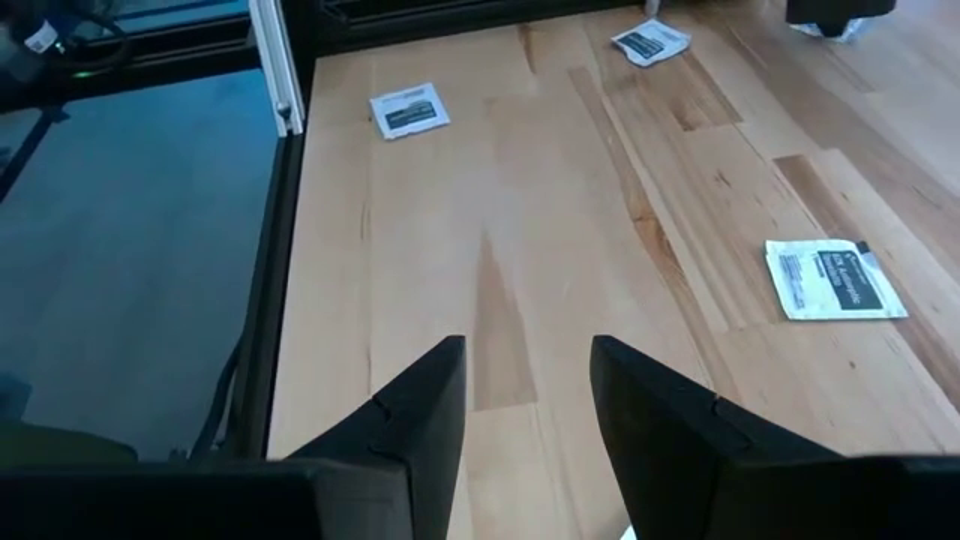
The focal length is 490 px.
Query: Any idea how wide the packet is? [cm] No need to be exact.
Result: 6
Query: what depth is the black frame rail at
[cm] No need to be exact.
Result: 31
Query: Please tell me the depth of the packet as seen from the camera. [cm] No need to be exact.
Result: 25
